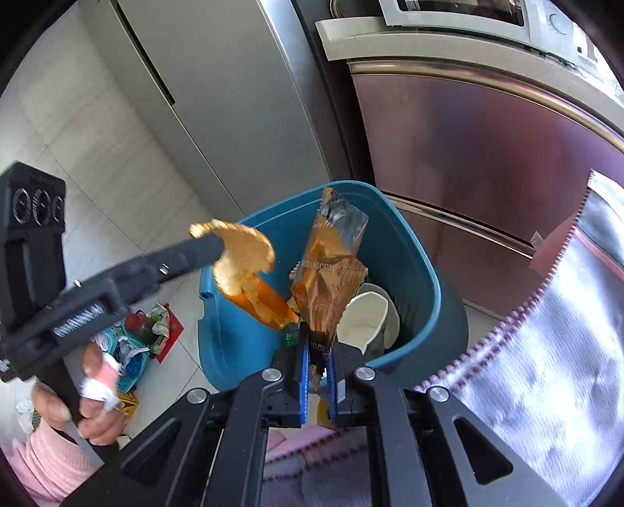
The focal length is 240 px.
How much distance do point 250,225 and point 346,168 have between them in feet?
1.091

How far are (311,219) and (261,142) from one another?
1.115 ft

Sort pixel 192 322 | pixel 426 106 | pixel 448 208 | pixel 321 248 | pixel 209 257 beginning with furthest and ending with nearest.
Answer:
pixel 192 322
pixel 448 208
pixel 426 106
pixel 209 257
pixel 321 248

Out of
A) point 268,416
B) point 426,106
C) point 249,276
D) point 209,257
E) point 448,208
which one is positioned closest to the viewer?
point 268,416

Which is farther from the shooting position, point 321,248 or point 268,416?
point 321,248

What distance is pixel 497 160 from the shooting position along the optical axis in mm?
285

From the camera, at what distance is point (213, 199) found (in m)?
1.020

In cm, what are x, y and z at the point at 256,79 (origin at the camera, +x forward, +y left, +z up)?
(33.2, 10.8, 35.4)

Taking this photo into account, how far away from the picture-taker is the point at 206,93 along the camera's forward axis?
41.8 cm

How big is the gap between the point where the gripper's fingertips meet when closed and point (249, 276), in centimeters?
6.0

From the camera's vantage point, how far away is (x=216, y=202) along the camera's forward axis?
102.0 centimetres

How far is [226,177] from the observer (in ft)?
2.474

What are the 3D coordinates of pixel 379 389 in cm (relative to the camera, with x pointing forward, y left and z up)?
(7.1, -2.2, -4.0)

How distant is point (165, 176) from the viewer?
95.7 cm

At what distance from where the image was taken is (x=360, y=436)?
0.080 metres

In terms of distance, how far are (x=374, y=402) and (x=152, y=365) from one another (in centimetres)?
146.8

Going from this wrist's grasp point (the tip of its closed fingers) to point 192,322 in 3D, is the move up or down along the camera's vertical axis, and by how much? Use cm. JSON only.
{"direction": "down", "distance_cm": 24.5}

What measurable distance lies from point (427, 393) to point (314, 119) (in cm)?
44.2

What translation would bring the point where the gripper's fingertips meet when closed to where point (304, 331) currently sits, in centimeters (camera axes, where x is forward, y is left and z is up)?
(-2.9, 0.5, 1.1)

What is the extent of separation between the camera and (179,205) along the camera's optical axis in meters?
1.086

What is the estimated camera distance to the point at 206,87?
39.6 centimetres

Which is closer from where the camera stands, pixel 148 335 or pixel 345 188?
pixel 345 188

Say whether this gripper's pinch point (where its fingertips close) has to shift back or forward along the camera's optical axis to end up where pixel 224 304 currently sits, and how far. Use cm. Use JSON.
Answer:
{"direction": "forward", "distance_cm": 9.8}

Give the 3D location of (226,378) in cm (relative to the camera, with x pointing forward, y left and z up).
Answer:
(16.2, 6.8, -8.4)

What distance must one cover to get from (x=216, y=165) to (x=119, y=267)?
0.769m

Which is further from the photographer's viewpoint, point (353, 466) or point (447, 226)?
point (447, 226)

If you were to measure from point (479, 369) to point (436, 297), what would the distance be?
0.078 m
